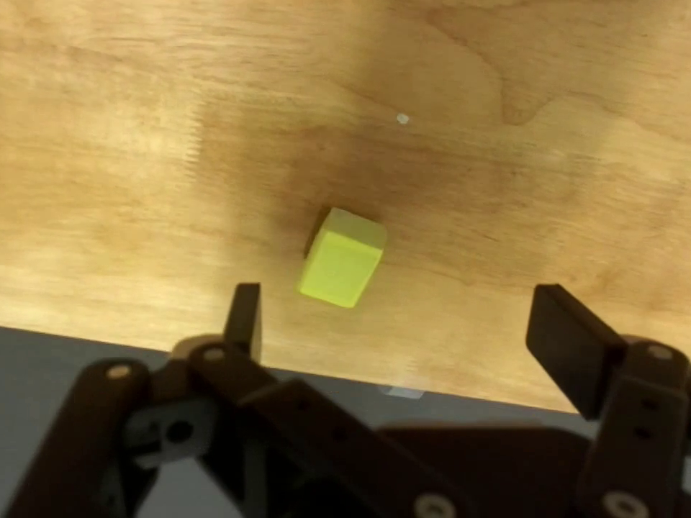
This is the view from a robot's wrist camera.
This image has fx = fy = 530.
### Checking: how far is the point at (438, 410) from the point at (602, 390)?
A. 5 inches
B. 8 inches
B.

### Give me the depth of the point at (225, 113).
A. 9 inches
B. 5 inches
A.

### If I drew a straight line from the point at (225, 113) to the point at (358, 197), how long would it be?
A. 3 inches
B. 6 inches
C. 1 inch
A.

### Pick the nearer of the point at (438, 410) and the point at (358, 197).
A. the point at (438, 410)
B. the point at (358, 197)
B.

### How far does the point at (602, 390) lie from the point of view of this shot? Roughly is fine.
5 inches.

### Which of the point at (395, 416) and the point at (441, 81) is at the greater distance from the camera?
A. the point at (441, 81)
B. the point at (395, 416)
B.

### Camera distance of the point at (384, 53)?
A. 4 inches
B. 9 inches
B.

